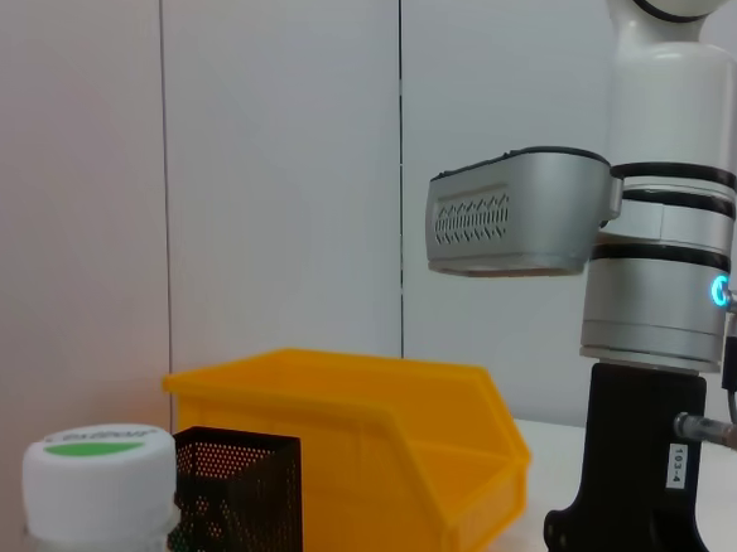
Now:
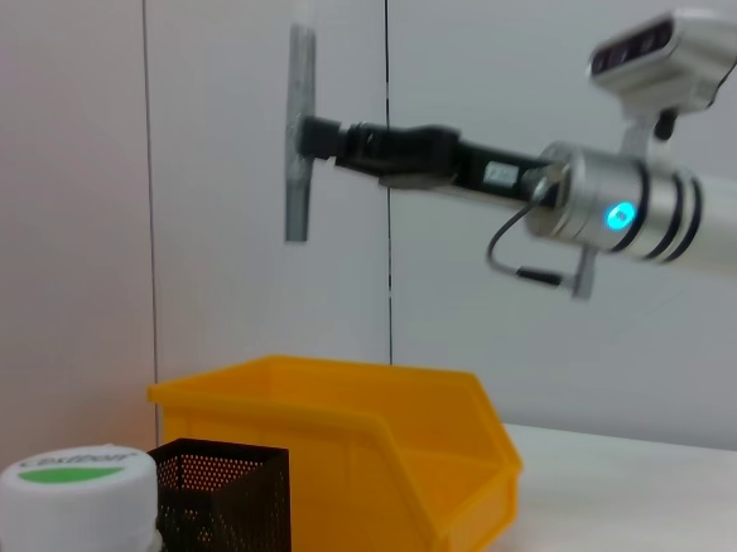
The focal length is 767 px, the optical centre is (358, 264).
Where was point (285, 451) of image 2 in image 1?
[297, 440]
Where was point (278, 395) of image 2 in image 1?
[290, 387]
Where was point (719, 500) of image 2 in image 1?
[728, 496]
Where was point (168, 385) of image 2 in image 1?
[182, 375]
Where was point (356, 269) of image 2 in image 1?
[368, 264]
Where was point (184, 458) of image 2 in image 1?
[198, 445]
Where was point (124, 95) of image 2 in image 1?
[140, 89]
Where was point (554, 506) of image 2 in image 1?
[563, 499]
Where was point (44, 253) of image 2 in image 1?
[62, 245]
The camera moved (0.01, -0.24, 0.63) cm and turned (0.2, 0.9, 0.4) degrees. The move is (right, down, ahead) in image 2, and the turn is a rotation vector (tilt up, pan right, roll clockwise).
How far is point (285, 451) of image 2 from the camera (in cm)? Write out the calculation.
In image 1: (297, 440)
Lens distortion: small
With the camera's turn undone = (297, 440) rotated by (-0.2, -0.9, -0.4) degrees = (286, 444)
Shift in y = 444 − 451 = -7 px, too small to triangulate
Depth ≈ 39.7 cm
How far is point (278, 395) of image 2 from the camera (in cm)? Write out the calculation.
In image 1: (290, 387)
Lens distortion: small
With the camera's turn undone = (290, 387) rotated by (-0.2, -0.9, -0.4) degrees = (279, 390)
Shift in y = 390 − 395 = -5 px, too small to triangulate
Depth ≈ 60.8 cm
